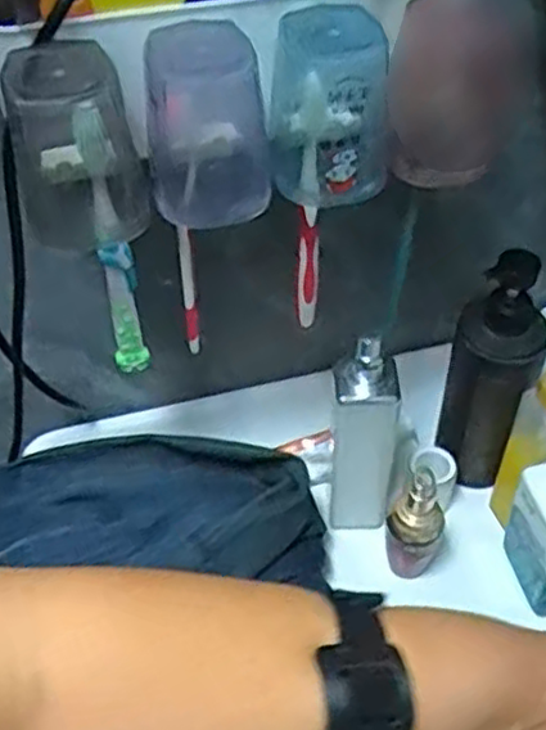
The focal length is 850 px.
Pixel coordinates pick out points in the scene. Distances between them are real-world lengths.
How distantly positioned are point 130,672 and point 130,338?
0.280 metres

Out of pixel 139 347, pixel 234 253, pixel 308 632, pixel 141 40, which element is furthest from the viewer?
pixel 234 253

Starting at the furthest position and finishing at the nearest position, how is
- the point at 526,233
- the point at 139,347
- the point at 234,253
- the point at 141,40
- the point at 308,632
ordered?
the point at 526,233, the point at 234,253, the point at 139,347, the point at 141,40, the point at 308,632

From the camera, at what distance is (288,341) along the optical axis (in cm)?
69.1

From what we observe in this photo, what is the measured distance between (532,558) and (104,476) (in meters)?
0.312

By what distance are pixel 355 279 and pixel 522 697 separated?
391mm

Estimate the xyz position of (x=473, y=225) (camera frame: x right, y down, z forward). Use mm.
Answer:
(156, -108, 649)

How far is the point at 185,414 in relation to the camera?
69.9 cm

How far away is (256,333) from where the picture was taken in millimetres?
678

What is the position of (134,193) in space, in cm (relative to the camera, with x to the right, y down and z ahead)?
(-7.1, -8.8, 43.9)

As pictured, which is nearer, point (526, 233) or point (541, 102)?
point (541, 102)

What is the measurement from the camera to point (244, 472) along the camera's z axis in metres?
0.622

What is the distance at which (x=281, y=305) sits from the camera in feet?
2.179

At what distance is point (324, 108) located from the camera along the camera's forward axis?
0.426 m

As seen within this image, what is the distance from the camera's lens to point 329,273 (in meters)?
0.660

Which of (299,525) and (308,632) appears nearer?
(308,632)

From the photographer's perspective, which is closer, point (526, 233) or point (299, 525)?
point (299, 525)

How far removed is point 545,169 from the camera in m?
0.628

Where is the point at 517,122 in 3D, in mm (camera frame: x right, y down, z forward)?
(174, -173, 593)

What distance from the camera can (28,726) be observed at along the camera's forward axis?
0.257 metres

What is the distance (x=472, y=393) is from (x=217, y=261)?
0.689ft

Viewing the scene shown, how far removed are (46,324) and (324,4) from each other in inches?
12.40
